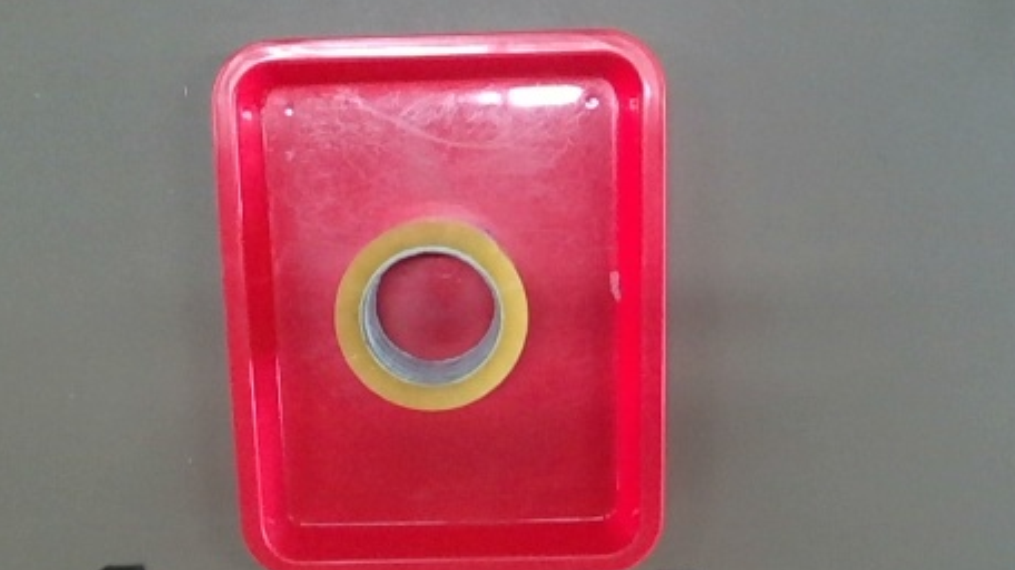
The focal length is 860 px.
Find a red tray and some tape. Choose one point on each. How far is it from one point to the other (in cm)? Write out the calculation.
Red tray: pixel (488, 163), depth: about 53.5 cm
Tape: pixel (412, 381), depth: about 50.5 cm
Offset in the image plane: about 13.9 cm
Depth offset = 53.5 - 50.5 = 3.0 cm
Distance = sqrt(offset in the image plane^2 + depth offset^2) = sqrt(13.9^2 + 3.0^2) = 14.2 cm
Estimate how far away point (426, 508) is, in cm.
56.8
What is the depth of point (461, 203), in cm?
53.9
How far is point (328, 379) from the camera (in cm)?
55.6
